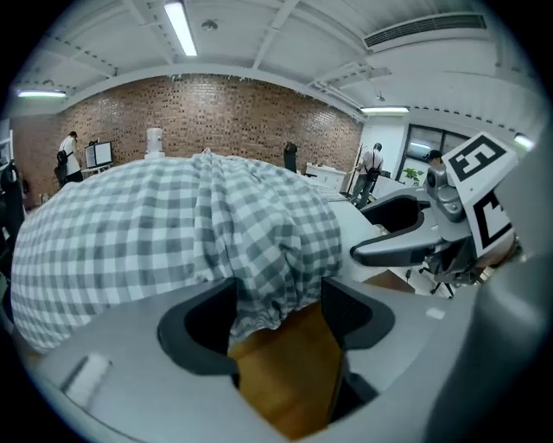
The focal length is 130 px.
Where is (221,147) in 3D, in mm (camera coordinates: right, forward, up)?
(-1228, 2396, 1453)

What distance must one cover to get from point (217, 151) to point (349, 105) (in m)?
3.985

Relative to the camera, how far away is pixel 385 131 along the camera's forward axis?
10.029 ft

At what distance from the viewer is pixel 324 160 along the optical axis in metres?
3.625

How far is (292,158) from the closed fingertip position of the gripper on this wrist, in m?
2.210

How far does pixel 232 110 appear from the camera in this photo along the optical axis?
2125 mm

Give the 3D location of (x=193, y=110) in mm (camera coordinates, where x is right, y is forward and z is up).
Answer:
(-1689, 1815, 2067)

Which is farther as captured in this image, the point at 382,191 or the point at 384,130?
the point at 384,130

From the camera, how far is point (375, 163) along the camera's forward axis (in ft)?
8.382

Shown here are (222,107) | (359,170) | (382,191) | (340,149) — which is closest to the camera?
(382,191)

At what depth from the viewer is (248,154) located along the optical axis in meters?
2.698

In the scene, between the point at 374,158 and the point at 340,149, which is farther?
the point at 340,149

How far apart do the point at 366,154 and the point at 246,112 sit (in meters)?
2.807

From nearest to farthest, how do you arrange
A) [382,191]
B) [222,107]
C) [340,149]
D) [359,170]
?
1. [382,191]
2. [222,107]
3. [359,170]
4. [340,149]

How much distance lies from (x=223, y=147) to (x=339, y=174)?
3053 mm

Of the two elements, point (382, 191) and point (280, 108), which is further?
point (280, 108)

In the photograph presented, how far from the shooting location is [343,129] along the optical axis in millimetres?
3412

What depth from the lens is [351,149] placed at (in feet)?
12.704

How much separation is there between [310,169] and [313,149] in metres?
0.593

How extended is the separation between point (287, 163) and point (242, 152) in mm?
1212

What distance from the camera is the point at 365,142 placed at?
12.335 ft

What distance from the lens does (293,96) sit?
7.959ft

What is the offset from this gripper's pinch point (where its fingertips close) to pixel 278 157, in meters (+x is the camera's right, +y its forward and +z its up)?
(-0.066, 2.910, 1.502)

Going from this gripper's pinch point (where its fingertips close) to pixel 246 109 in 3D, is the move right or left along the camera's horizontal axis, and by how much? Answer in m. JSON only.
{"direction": "left", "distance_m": 0.720}

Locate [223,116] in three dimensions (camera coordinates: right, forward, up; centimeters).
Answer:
(-115.3, 211.9, 202.9)

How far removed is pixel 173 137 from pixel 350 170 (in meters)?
5.173
